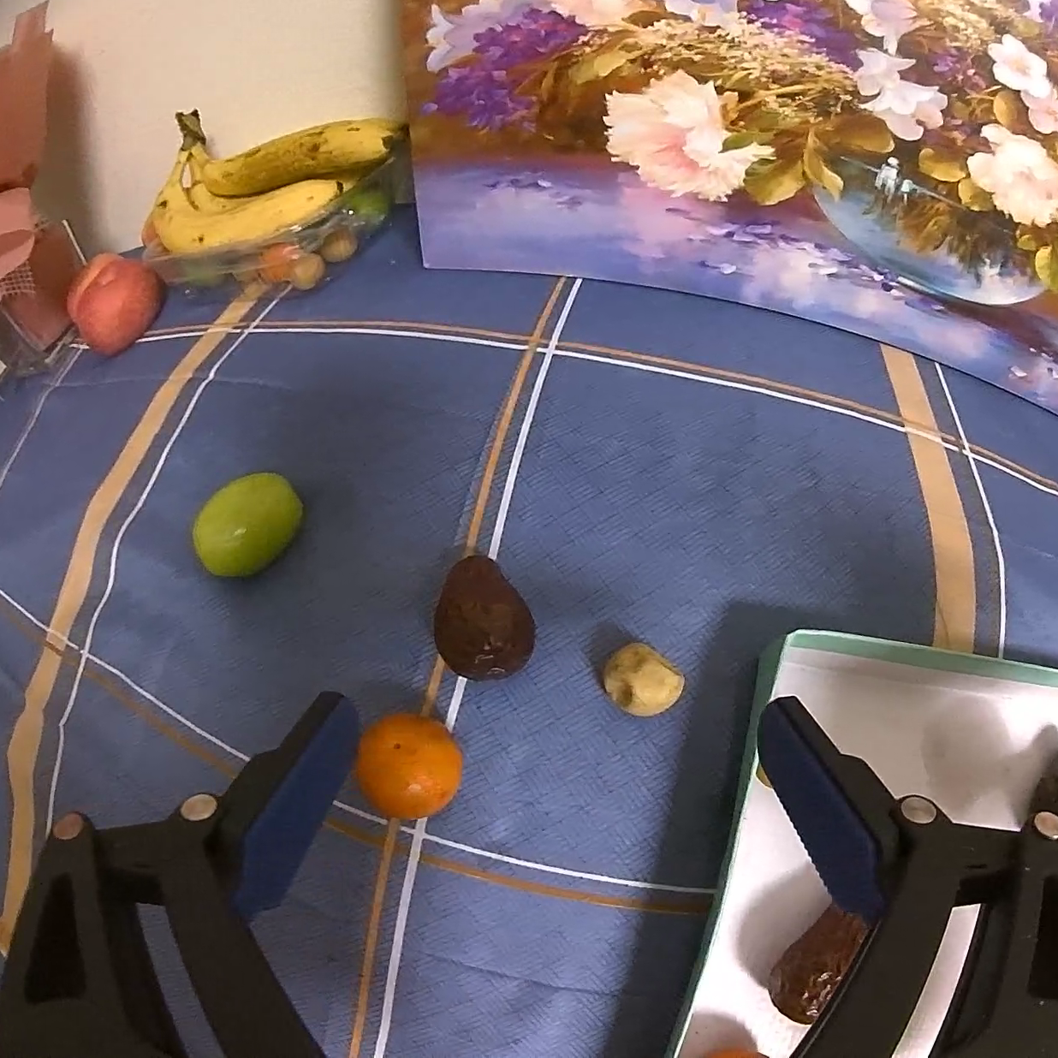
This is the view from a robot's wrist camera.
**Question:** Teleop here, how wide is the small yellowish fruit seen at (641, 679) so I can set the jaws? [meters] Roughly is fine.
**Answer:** 0.03 m

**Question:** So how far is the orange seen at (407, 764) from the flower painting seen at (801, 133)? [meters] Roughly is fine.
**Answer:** 0.33 m

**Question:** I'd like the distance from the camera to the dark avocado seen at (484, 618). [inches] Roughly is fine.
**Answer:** 7 in

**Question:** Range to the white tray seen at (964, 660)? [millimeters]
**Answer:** 153 mm

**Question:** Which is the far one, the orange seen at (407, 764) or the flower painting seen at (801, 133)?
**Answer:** The flower painting

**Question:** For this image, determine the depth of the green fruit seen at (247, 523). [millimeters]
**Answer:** 184 mm

